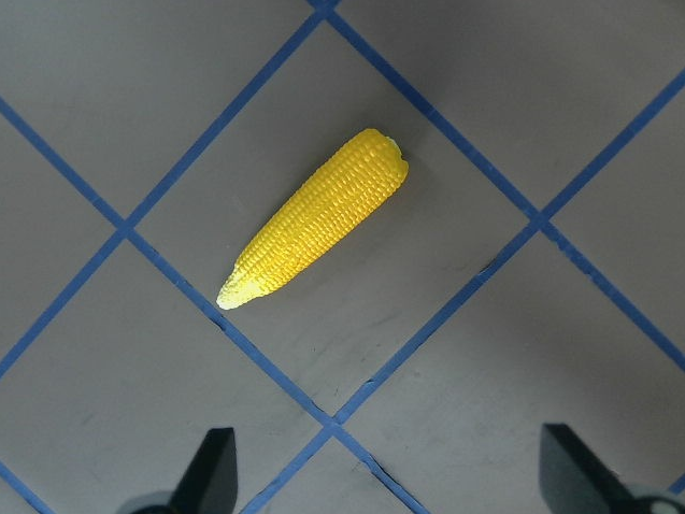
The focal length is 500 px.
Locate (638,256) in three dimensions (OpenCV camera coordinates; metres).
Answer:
(0.234, 0.000, 0.391)

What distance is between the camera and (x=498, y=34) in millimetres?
384

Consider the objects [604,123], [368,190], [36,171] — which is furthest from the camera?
[36,171]

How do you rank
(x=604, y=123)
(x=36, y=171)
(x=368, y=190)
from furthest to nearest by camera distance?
(x=36, y=171) > (x=604, y=123) > (x=368, y=190)

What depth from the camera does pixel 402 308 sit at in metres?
0.407

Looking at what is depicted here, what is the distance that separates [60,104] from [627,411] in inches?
20.84

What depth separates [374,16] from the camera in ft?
1.276

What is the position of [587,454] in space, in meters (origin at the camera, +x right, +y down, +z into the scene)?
(0.062, 0.050, 0.124)

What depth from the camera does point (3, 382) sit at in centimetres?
43.6

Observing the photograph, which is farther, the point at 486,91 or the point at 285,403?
the point at 285,403

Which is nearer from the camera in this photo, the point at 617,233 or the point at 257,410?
the point at 617,233

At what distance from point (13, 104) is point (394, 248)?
0.339 m

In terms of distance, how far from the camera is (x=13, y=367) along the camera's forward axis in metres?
0.435

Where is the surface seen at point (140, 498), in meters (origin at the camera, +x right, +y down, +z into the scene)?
(-0.177, 0.212, 0.436)

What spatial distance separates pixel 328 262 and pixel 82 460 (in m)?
0.280

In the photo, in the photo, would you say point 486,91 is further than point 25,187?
No

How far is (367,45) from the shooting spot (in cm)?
39.2

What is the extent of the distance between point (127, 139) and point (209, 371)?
0.672 ft

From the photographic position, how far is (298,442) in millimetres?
423

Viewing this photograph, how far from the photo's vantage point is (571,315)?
39.9 cm

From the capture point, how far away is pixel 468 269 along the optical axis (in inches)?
15.79

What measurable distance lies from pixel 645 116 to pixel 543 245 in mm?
125

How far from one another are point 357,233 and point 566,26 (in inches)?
8.93
